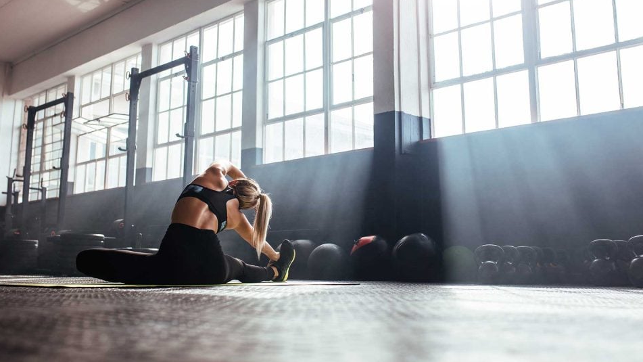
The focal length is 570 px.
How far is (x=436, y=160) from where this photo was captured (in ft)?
19.6

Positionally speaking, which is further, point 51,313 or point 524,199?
point 524,199

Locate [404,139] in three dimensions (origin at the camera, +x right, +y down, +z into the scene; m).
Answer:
(0.90, -0.45, 6.11)

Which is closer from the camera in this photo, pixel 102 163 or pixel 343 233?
pixel 343 233

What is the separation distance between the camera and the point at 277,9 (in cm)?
802

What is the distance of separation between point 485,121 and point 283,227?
110 inches

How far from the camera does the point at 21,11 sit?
391 inches

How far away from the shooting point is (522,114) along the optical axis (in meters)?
5.58

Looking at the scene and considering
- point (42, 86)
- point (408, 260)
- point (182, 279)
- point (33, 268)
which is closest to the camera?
point (182, 279)

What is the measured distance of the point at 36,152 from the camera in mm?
12428

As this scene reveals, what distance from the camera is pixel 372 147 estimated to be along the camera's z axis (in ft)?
21.0

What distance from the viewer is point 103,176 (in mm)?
10700

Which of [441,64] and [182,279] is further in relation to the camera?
[441,64]

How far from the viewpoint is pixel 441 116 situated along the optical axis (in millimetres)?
6318

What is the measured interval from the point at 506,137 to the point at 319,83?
267cm

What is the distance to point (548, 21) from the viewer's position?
5575 mm

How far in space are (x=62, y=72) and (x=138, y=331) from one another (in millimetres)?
11518

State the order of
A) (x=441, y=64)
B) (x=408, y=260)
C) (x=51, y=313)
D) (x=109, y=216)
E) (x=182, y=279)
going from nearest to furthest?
1. (x=51, y=313)
2. (x=182, y=279)
3. (x=408, y=260)
4. (x=441, y=64)
5. (x=109, y=216)

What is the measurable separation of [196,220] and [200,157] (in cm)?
560

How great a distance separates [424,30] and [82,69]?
24.3 feet

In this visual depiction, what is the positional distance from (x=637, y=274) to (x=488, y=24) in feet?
10.6

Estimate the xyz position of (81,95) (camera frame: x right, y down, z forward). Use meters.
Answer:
(-4.81, -1.71, 11.49)

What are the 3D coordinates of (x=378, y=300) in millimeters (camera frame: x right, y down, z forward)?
(214, 449, 2144)
